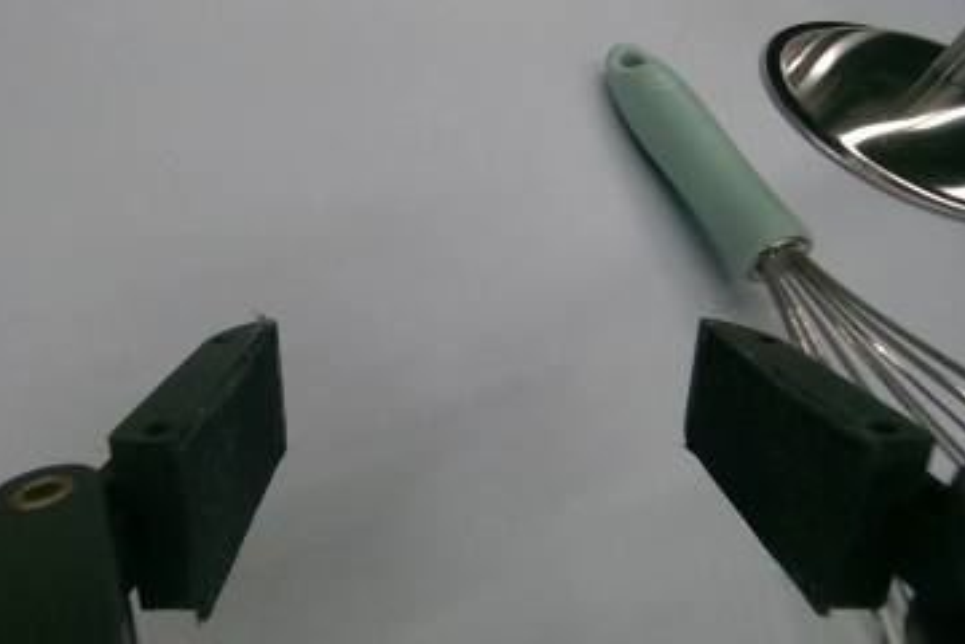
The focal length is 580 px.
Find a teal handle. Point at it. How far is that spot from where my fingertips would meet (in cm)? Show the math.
Where the fingertips would meet: at (479, 355), depth ≈ 11.2 cm
Teal handle: at (746, 221), depth ≈ 17.4 cm
Ahead = object depth − fingertip depth = 17.4 − 11.2 = 6.2 cm
Right of the fingertips ≈ 8.7 cm
Down from the fingertips ≈ -3.7 cm
Distance = √(ahead² + right² + down²) = √(6.2² + 8.7² + (-3.7)²) = 11.3 cm
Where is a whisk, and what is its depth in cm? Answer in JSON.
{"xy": [837, 328], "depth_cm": 16.1}
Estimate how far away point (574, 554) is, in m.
0.135
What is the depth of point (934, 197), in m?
0.228
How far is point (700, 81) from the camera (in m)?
0.261
